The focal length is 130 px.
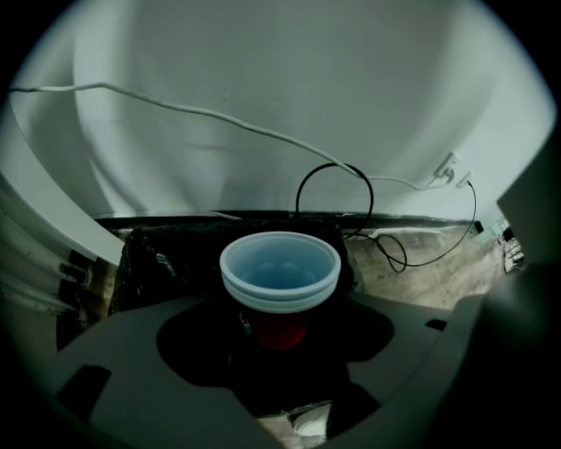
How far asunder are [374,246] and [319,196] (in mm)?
367

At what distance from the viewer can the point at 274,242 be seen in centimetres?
9.4

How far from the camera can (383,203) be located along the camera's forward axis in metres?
0.38

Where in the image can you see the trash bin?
(167,260)

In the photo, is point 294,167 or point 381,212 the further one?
point 381,212

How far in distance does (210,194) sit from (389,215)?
2.047ft

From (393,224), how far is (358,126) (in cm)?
49.5

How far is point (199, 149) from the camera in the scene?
211 millimetres

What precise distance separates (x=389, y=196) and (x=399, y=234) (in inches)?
13.04

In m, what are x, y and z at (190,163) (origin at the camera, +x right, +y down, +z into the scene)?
(-0.188, -0.125, 0.232)

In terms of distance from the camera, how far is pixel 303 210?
0.38 m

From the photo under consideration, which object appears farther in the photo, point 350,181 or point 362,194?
point 362,194

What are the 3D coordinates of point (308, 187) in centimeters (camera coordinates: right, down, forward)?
(6.7, -8.9, 31.5)

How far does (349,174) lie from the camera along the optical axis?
0.29 metres

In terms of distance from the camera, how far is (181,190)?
0.29 metres

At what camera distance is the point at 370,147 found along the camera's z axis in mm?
222

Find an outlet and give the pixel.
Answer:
(450, 167)

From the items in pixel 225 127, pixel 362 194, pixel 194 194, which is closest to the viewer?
pixel 225 127

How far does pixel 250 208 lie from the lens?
370 millimetres
